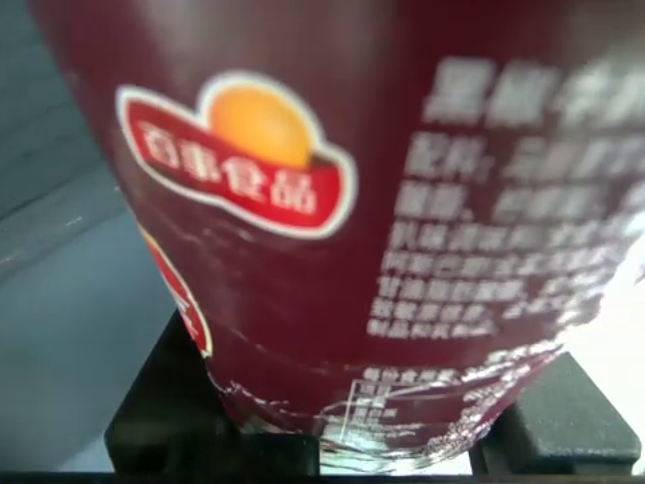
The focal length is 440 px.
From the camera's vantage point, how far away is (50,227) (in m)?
0.345

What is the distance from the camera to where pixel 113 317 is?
328mm

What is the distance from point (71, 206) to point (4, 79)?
112mm

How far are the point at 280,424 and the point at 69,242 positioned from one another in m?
0.359

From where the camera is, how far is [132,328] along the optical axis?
324 mm

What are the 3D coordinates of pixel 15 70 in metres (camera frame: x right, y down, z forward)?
(-0.183, -0.102, 0.260)

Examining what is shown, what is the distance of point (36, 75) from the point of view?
0.271m

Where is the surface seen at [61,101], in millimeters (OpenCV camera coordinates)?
(-175, -94, 293)

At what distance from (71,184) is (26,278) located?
8.4 cm

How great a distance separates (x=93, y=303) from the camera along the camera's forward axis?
333mm

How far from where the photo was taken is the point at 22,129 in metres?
0.284

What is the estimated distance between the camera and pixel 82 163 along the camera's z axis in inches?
13.10

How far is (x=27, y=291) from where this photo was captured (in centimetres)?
33.6

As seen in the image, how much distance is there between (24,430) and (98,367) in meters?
0.057

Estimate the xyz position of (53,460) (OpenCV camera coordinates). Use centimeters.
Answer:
(-17.0, 13.8, 27.3)

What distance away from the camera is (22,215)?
0.321 m

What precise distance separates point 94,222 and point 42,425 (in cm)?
16.3

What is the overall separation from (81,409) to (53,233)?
143 millimetres
